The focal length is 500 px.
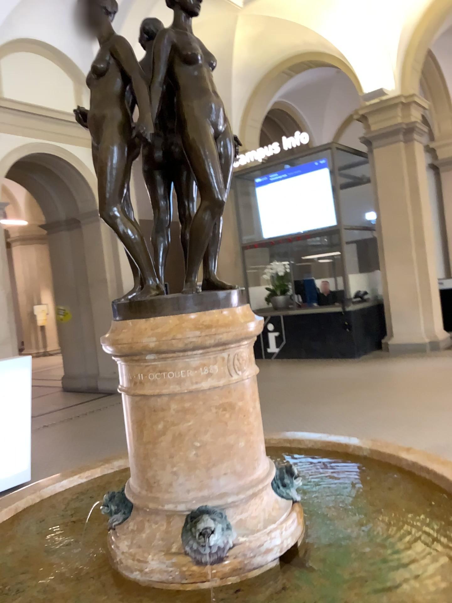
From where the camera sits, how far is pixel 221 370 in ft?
4.92

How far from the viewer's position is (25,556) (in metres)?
1.80

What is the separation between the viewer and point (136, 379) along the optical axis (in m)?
1.51

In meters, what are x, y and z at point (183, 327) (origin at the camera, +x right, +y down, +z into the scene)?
(-0.12, 0.08, 1.44)

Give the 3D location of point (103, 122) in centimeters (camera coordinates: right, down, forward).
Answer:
(-38, -54, 153)

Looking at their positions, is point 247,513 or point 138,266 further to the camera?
point 138,266

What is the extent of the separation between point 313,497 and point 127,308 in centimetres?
96

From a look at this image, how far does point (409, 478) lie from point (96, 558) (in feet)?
4.00

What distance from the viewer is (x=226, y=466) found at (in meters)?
1.49

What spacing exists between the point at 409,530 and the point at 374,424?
35.5 inches

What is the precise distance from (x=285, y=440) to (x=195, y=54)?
176 cm

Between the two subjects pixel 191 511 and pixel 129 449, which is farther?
pixel 129 449

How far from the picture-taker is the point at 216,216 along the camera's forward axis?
61.2 inches

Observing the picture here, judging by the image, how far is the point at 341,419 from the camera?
2791 mm

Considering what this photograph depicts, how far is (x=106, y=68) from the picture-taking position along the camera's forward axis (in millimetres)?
1546

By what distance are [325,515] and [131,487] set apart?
2.23 feet

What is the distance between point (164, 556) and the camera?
142cm

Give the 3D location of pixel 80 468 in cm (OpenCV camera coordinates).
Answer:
(-69, 79, 237)

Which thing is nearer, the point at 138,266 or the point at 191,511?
the point at 191,511

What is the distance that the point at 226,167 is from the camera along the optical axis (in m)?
1.56

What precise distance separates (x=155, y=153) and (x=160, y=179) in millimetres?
90
